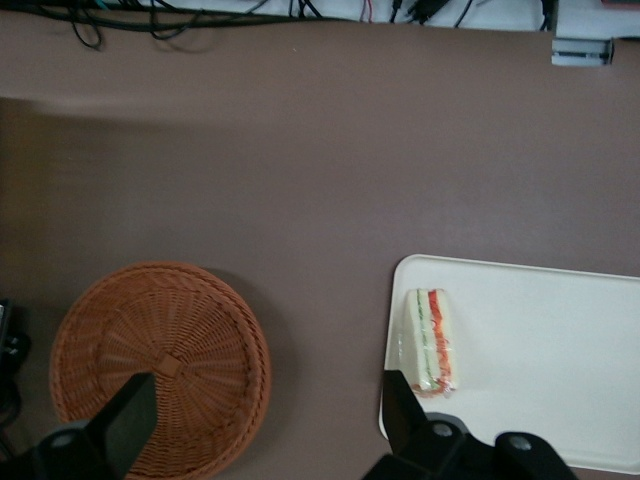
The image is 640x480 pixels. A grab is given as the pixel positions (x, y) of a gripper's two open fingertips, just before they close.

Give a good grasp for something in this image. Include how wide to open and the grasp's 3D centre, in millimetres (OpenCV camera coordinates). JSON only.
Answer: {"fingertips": [[403, 344], [456, 346]], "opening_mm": 71, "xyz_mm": [144, 135, 521]}

